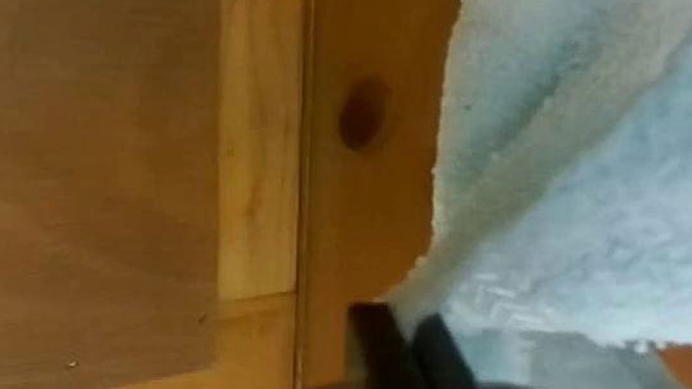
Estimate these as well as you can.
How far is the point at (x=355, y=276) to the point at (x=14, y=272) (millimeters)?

134 mm

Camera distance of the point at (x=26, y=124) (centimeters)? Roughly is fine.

31 cm

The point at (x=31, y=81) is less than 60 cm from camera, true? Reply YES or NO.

YES

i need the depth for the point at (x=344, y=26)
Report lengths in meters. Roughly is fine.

0.37 m

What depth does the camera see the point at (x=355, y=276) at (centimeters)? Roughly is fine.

38 cm

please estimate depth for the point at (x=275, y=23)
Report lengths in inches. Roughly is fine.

15 in

